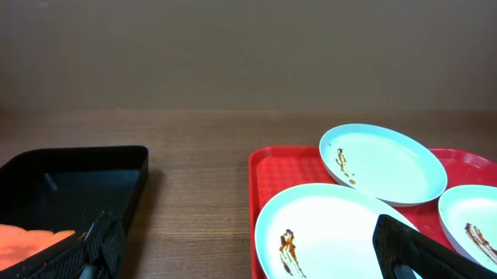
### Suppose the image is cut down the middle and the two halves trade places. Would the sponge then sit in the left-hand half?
no

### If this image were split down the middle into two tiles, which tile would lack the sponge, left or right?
right

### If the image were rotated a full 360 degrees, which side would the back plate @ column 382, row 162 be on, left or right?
right

